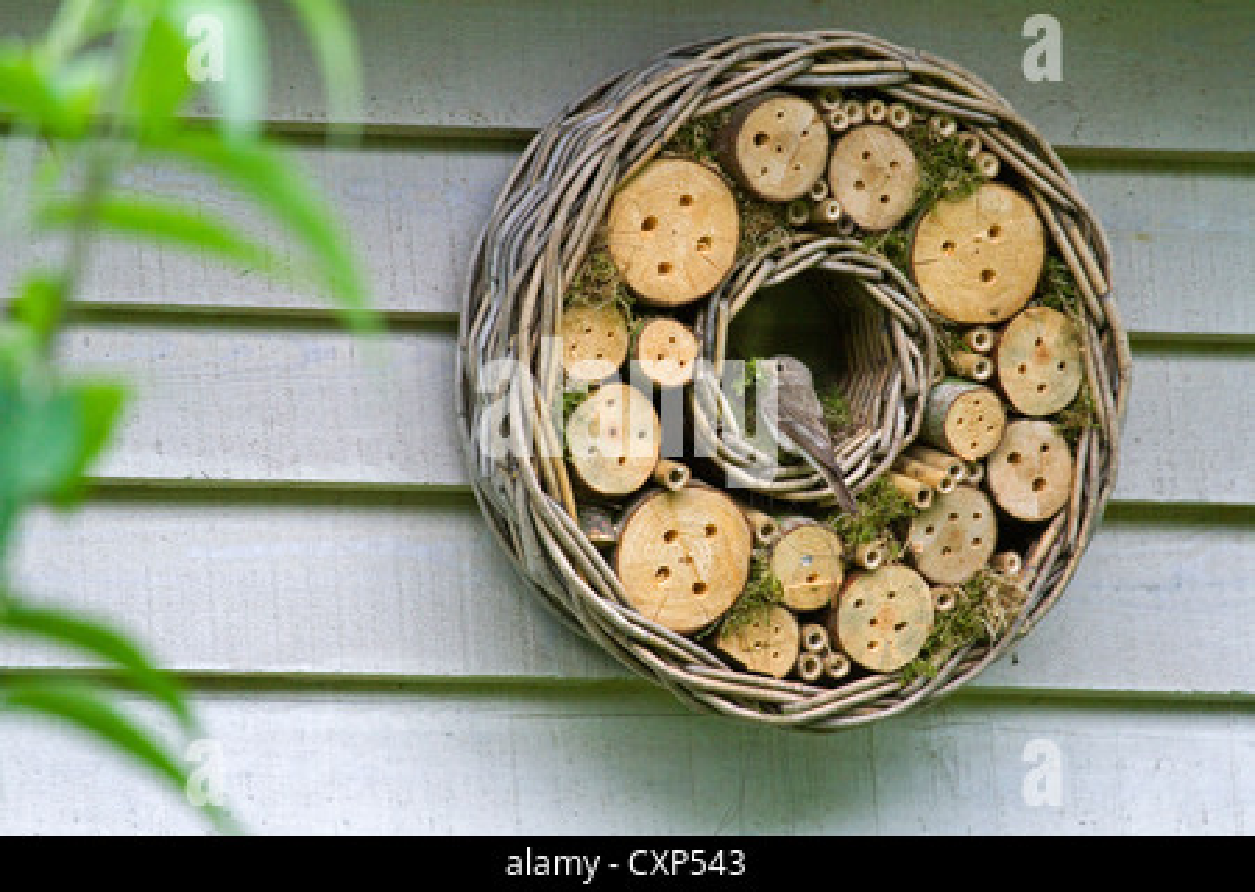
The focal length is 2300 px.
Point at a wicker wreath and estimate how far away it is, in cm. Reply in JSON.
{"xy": [871, 377], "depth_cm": 179.6}
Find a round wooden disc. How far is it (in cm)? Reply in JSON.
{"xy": [673, 232], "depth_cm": 169.4}
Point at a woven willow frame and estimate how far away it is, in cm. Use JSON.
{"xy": [559, 249], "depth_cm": 165.3}
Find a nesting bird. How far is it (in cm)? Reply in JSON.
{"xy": [801, 422], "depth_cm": 174.1}
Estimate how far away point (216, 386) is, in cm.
181.3
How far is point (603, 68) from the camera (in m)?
1.835
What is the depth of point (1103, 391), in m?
1.765
